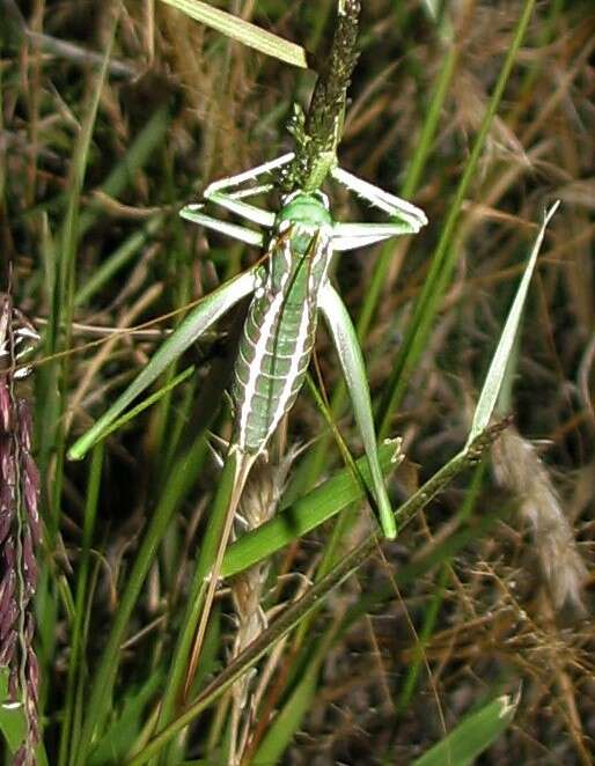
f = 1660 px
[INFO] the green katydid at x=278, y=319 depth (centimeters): 26.3
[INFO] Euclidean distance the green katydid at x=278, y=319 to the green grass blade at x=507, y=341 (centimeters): 3.9
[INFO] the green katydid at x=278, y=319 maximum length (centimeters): 8.2
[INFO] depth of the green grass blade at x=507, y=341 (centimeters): 27.4
